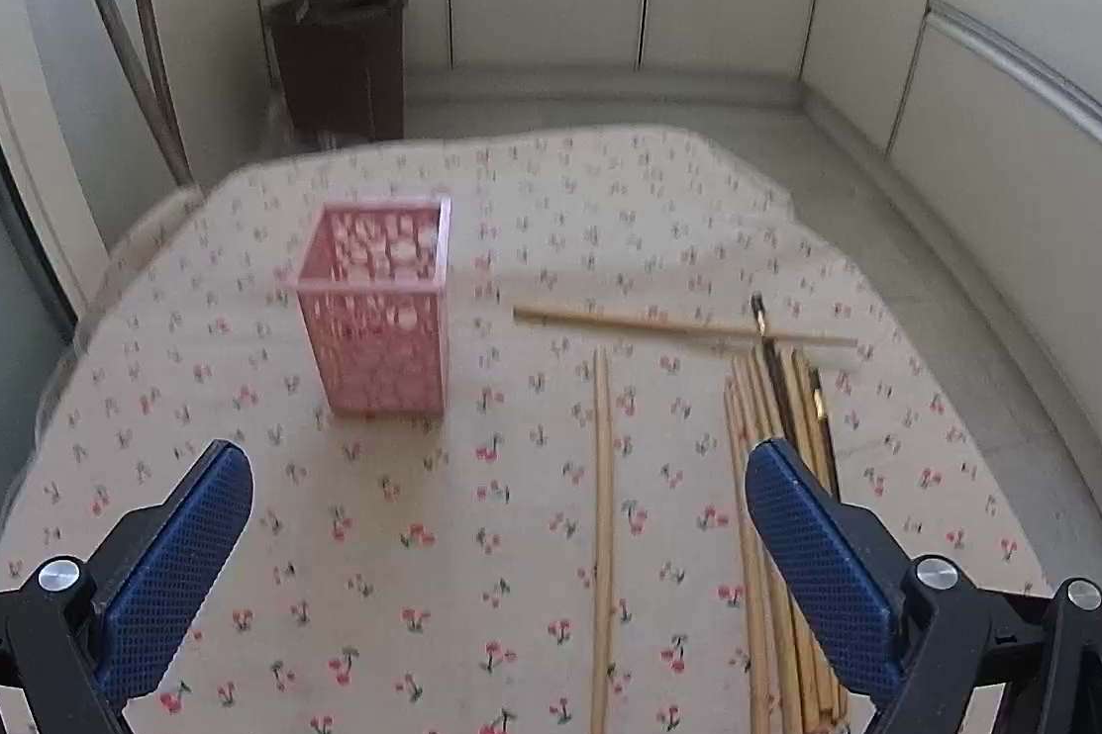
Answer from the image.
I'm curious how long the pink basket at (400, 343) is. Give it in cm. Round it. Digits only. 12
From the camera's point of view, which is nearer: the pink basket at (400, 343) or the wooden chopstick at (603, 389)? pink basket
I'm curious how wide the pink basket at (400, 343) is. Give it in cm. Round it. Digits only. 7
